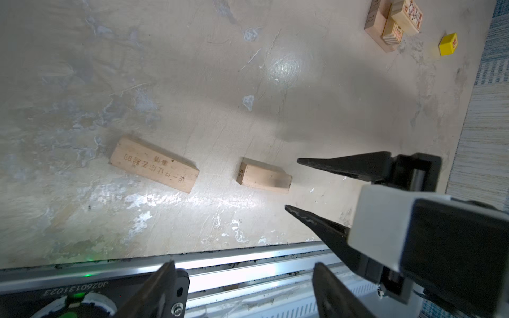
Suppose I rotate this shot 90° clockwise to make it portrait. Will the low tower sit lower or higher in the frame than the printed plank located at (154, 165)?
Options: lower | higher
lower
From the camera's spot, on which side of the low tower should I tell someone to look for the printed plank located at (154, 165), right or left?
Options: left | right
left
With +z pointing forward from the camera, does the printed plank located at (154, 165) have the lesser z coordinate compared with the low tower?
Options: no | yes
yes
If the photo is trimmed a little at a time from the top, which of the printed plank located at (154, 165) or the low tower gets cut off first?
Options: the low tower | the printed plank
the low tower
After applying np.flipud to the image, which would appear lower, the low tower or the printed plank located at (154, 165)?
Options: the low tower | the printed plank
the low tower
